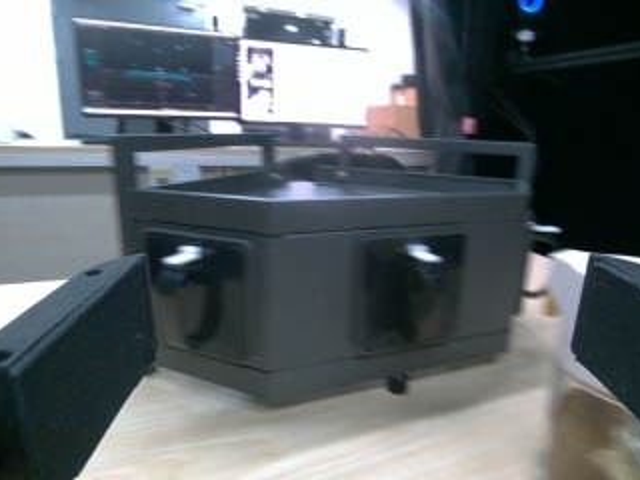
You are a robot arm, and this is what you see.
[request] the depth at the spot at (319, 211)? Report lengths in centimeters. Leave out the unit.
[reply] 27.8
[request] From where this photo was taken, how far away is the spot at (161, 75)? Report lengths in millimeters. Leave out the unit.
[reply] 1764
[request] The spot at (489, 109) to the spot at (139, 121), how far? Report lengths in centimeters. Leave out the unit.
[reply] 141.1
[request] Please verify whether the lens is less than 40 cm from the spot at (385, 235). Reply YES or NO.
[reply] YES
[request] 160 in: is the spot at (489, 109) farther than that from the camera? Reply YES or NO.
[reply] NO
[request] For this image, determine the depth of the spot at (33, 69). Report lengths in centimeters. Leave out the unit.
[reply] 242.0
